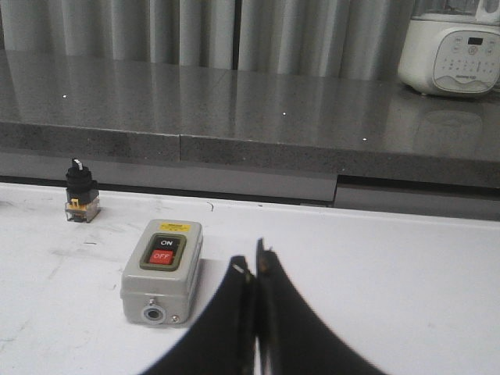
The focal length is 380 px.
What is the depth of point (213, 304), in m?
0.085
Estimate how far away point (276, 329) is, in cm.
7.4
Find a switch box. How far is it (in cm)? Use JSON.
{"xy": [160, 273], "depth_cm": 32.3}
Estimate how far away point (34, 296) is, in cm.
35.8
